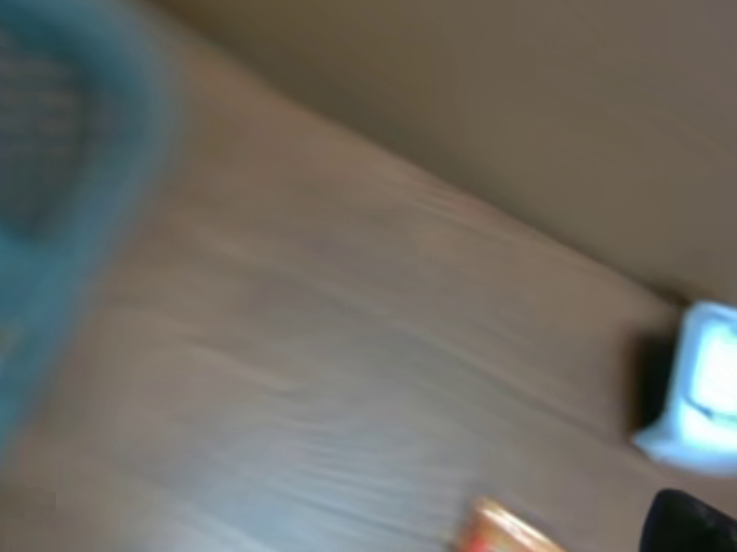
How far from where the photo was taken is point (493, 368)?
62.4cm

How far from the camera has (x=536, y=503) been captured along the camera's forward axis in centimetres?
59.2

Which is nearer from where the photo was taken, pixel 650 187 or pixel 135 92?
pixel 135 92

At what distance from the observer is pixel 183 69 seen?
24.58 inches

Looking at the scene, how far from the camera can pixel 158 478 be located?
1.600ft

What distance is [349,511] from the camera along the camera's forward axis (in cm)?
53.1

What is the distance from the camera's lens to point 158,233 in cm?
55.7

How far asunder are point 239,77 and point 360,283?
232 mm

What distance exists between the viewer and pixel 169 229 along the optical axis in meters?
0.56

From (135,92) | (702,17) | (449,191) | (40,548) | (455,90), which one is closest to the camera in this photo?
(135,92)

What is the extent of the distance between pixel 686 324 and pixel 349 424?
0.31 meters

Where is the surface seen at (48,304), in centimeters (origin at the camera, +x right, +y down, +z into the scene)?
(-11.8, 1.0, 23.6)

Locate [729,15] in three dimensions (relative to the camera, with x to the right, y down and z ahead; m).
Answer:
(0.232, -0.169, 0.476)

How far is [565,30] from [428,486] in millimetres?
369

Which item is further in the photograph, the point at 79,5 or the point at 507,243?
the point at 507,243

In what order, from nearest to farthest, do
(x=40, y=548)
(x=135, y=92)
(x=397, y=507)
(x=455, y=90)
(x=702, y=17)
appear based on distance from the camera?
(x=135, y=92)
(x=40, y=548)
(x=702, y=17)
(x=397, y=507)
(x=455, y=90)

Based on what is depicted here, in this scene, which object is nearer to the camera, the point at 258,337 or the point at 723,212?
the point at 258,337

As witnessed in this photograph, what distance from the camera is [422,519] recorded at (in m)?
0.55

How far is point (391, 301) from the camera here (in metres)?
0.61

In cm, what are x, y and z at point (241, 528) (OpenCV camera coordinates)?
(-9.6, 19.0, 49.7)

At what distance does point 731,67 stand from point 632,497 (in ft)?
1.18

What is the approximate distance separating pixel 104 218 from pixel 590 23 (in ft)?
1.31

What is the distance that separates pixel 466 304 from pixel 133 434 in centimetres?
31.8
